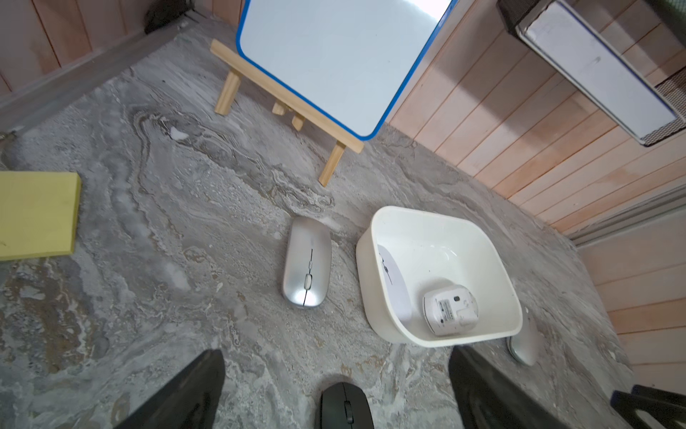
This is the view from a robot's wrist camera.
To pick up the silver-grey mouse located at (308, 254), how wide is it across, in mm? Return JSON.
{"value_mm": 53}
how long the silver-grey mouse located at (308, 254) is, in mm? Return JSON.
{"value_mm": 103}
